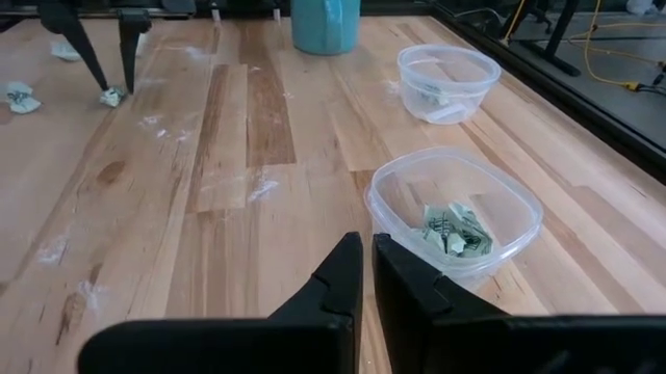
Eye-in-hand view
200 millimetres: is pixel column 154, row 126 farther than that from the camera?
(a) Yes (b) No
(a)
How far is pixel column 640, row 28 from me, looking through this camera?
(a) 994 millimetres (b) 6180 millimetres (c) 3361 millimetres (d) 1828 millimetres
(c)
Find the distance between pixel column 83, row 211 and the camera.
(a) 484 millimetres (b) 245 millimetres (c) 124 millimetres
(b)
From where this photo was taken, how far away is pixel column 401, row 358?
(a) 74 millimetres (b) 113 millimetres (c) 173 millimetres (d) 264 millimetres
(a)
With pixel column 470, row 90 as zero, what's the depth of pixel column 382, row 72?
(a) 132 millimetres (b) 73 millimetres
(a)
